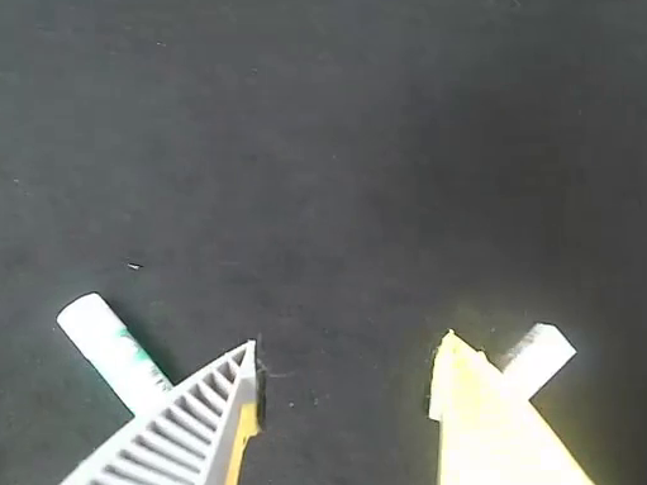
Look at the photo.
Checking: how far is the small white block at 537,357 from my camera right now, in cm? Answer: 25.7
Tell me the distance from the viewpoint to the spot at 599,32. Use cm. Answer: 27.5
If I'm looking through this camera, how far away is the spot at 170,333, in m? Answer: 0.268
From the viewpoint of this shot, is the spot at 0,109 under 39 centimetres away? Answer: Yes
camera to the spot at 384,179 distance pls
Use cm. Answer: 27.2
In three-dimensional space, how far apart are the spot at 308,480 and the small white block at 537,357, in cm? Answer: 11.7
